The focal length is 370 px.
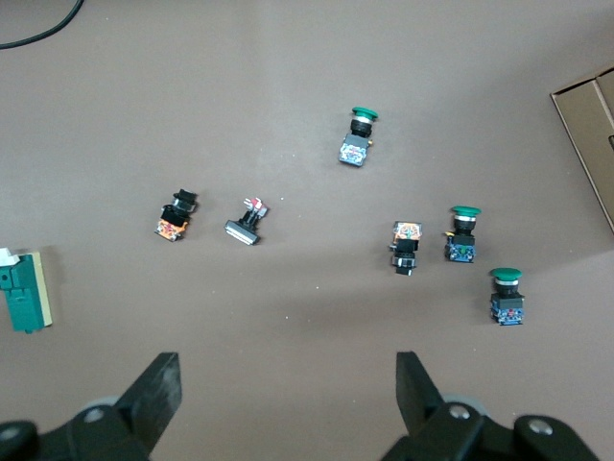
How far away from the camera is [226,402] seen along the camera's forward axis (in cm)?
59.8

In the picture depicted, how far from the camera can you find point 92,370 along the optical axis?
0.61 meters

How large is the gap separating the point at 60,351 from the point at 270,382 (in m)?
0.35

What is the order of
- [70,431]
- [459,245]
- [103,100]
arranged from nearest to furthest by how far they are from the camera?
[70,431] < [459,245] < [103,100]

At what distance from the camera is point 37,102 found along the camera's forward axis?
1.875 feet

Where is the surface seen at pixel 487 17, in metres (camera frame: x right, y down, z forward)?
(0.251, -0.302, 0.518)

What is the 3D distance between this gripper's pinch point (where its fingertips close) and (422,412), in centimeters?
6.7

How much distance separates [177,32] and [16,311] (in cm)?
49.3

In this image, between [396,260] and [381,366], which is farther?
[381,366]

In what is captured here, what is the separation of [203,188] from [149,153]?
10.1 cm

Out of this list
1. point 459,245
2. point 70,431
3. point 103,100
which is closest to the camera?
point 70,431

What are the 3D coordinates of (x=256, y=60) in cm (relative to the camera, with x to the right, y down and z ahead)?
(-7.8, -25.3, 54.4)

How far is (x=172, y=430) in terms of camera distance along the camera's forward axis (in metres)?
0.61

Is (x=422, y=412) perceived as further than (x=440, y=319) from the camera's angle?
No

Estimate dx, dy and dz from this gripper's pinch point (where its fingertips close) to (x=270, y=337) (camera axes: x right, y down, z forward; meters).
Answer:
(-0.051, 0.106, 0.419)

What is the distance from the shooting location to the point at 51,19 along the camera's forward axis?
0.56m

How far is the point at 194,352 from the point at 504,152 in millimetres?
563

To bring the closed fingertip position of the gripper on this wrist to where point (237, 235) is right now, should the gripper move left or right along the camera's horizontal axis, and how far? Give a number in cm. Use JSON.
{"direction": "left", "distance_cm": 9.4}

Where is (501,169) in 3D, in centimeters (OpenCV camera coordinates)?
(27.9, -9.1, 53.6)

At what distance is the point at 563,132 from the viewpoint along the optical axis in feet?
1.73

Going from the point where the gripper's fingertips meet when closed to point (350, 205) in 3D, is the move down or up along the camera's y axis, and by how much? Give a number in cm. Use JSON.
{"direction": "up", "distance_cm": 10.0}

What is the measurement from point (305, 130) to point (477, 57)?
0.27m

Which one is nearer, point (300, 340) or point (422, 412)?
point (422, 412)

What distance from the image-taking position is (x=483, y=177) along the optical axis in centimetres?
53.9

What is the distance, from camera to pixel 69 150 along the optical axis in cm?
57.5

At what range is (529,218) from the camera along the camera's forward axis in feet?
1.77

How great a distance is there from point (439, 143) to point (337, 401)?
426 millimetres
